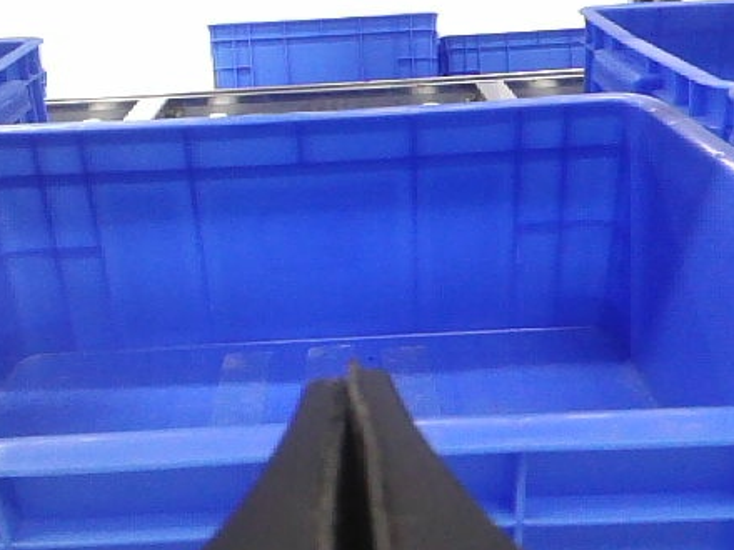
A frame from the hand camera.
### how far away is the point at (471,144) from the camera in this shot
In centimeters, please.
about 49.4 cm

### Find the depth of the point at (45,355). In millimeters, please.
about 546 mm

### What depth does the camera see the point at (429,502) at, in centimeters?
about 8.3 cm

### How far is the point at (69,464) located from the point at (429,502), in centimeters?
about 15.4 cm

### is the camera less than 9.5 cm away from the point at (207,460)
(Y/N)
N

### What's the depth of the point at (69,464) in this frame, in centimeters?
about 21.0 cm

